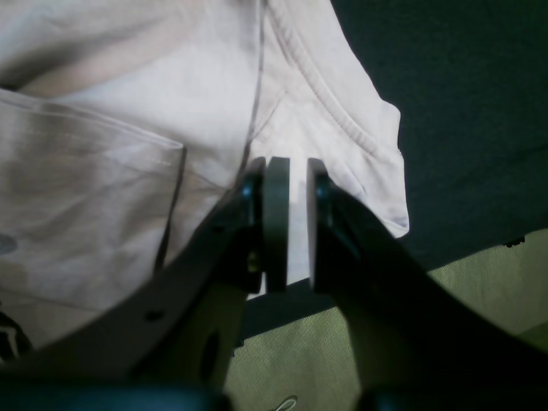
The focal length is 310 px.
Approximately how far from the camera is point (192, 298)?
0.204 feet

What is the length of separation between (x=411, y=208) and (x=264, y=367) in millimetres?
987

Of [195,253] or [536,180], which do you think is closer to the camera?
[195,253]

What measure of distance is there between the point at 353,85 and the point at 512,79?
100 millimetres

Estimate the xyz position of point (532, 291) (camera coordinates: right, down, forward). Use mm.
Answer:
(974, 326, 1111)

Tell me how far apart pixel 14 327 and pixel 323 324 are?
0.977 m

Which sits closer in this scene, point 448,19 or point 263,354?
point 448,19

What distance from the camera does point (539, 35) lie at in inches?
6.64

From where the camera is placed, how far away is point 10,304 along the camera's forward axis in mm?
154

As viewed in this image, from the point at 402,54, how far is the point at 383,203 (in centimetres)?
8.1

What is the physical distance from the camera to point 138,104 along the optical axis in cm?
14.9

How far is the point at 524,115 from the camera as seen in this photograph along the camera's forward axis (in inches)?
7.02

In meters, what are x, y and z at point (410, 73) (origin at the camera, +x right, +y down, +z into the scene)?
(0.075, -0.072, 0.166)

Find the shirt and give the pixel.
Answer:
[70,172]

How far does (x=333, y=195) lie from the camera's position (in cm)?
9.3

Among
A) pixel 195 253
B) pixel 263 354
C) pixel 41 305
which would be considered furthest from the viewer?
pixel 263 354

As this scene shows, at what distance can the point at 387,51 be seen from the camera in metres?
0.162

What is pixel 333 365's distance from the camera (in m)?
1.057
